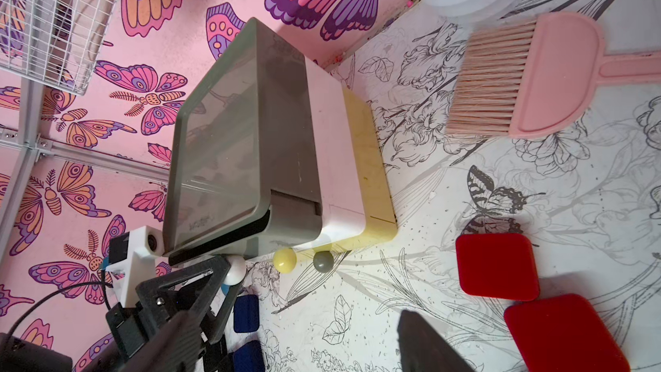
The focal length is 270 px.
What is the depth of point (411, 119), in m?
0.36
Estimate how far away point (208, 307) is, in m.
0.23
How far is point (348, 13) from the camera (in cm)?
44.5
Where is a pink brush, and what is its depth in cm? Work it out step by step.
Position in the image: (536, 67)
Opposite edges: (545, 14), (574, 121)
Span in the image = sqrt((574 - 545)^2 + (121 - 14)^2) = 111 px
True span ≈ 10.7 cm
Distance from the camera = focal length * true span / span in the image = 270 * 10.7 / 111 = 26.0 cm
